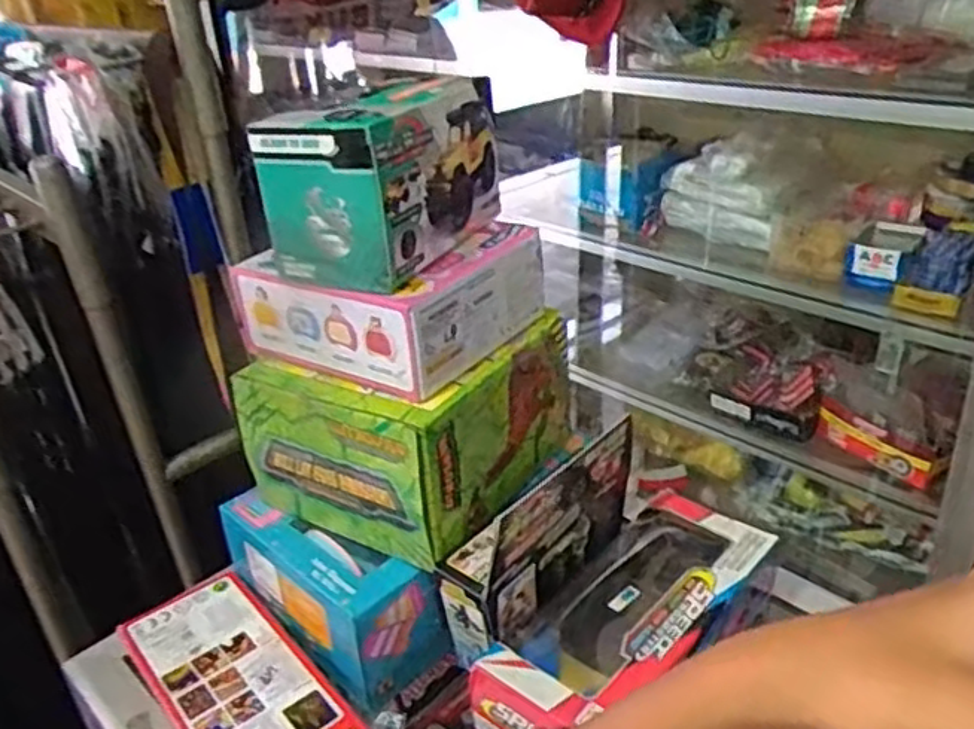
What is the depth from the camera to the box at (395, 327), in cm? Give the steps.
Edges: (243, 335), (545, 296)
True size across the view ≈ 18.8 cm
Apparent size = √((545 − 243)² + (335 − 296)²) = 305 px
Focal length ≈ 840 px
Depth = focal length × true size ÷ apparent size = 840 × 18.8 ÷ 305 = 51.8 cm
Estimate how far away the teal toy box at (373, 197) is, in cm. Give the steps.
Edges: (257, 184), (498, 184)
True size across the view ≈ 13.9 cm
Apparent size = 498 − 257 = 241 px
Depth = focal length × true size ÷ apparent size = 840 × 13.9 ÷ 241 = 48.4 cm
